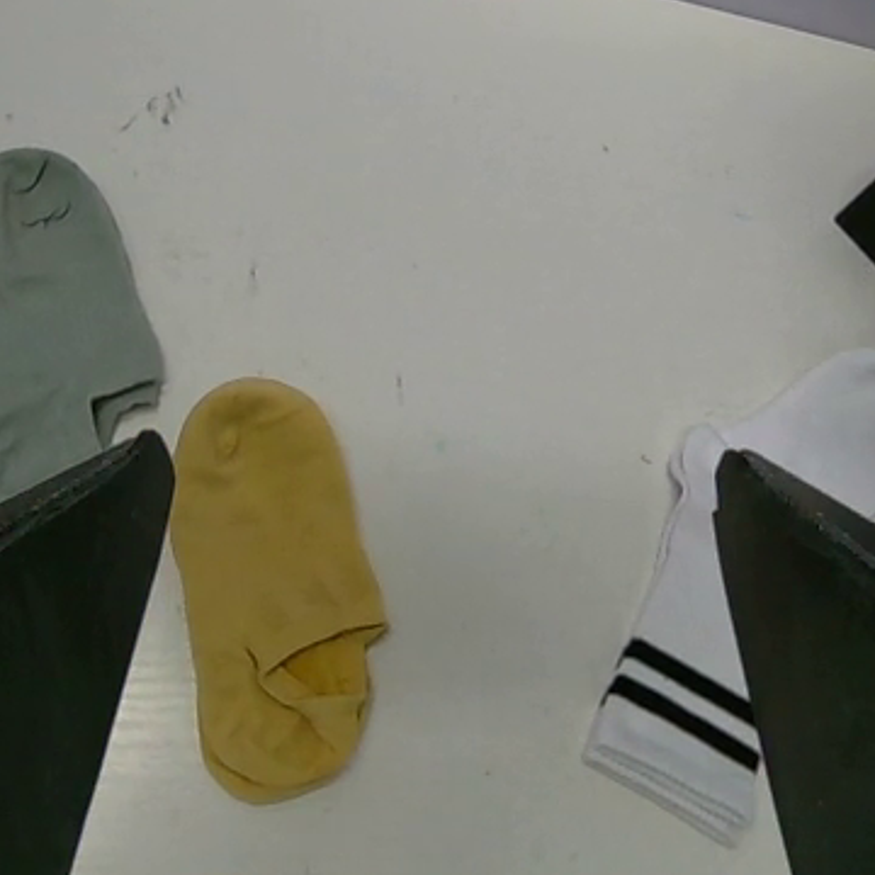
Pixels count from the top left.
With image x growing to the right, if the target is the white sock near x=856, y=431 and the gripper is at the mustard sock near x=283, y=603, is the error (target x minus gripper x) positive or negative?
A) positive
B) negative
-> A
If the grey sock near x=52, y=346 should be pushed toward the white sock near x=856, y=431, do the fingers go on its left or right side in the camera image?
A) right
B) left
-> B
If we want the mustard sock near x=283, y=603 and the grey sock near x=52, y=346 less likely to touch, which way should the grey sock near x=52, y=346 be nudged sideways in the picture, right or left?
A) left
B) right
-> A
